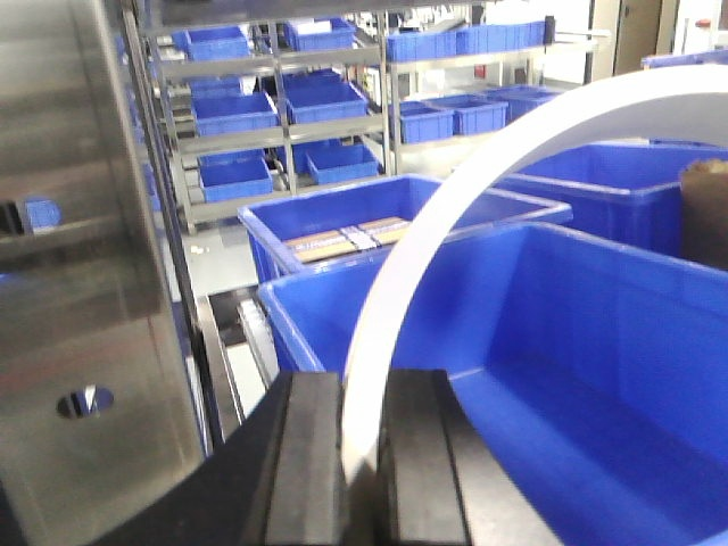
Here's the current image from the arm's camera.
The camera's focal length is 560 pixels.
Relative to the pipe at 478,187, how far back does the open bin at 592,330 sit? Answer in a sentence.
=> The open bin at 592,330 is 45.2 centimeters farther back.
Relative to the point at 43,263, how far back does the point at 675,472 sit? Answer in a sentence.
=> The point at 675,472 is 33.3 centimeters farther back.
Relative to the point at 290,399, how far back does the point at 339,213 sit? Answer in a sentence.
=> The point at 339,213 is 93.2 centimeters farther back.
